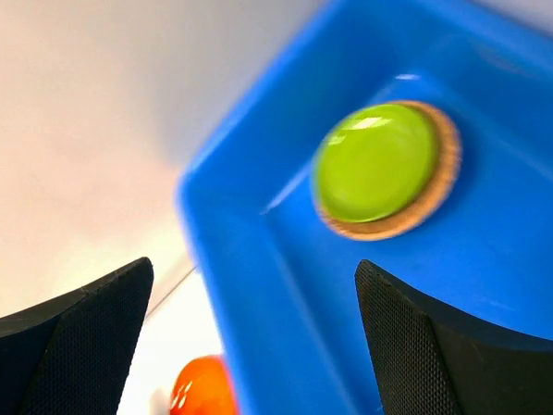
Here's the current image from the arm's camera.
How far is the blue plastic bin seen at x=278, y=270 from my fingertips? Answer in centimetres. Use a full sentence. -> From the fingertips, the distance to the blue plastic bin seen at x=278, y=270 comes to 35.6 cm.
